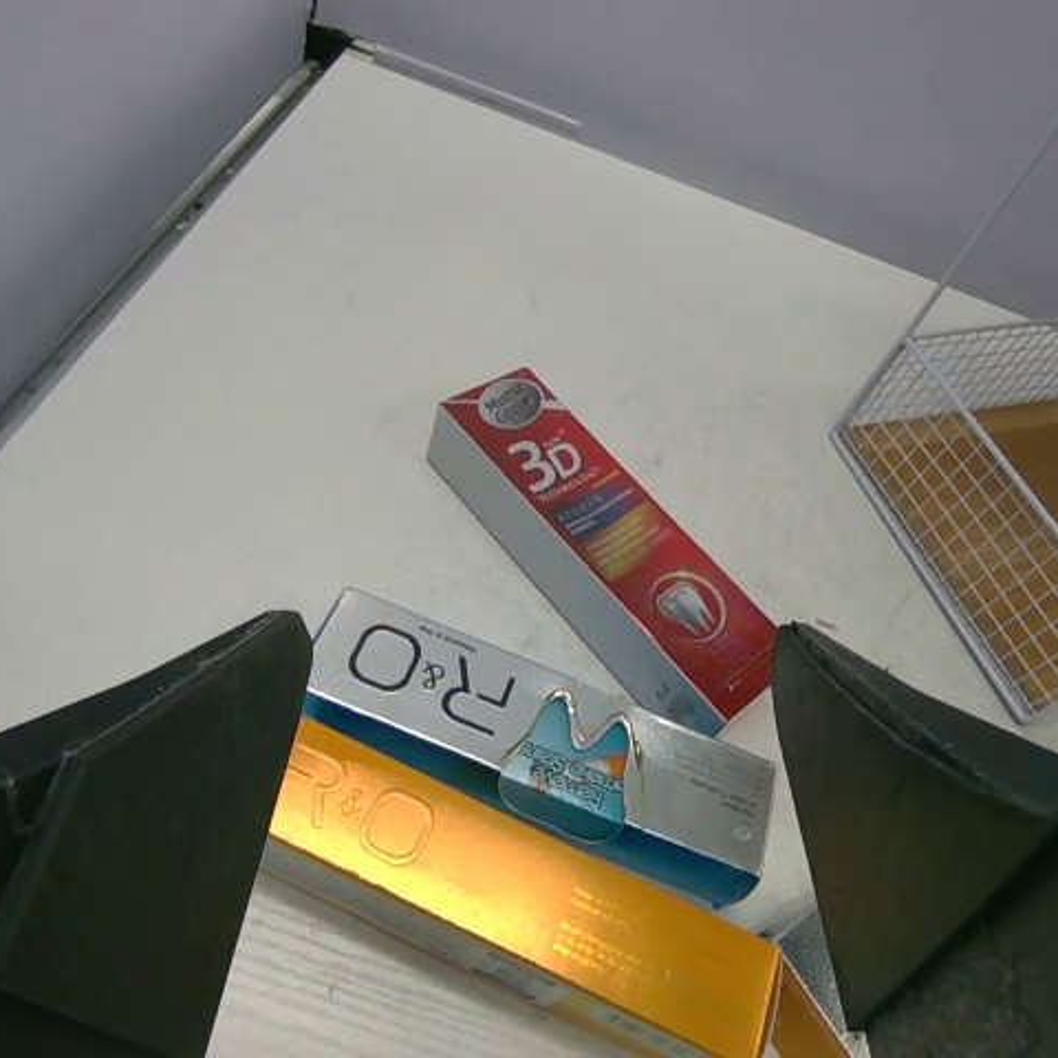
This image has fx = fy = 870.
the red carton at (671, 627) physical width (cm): 7
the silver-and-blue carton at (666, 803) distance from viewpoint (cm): 32
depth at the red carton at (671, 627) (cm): 36
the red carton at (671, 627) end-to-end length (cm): 19
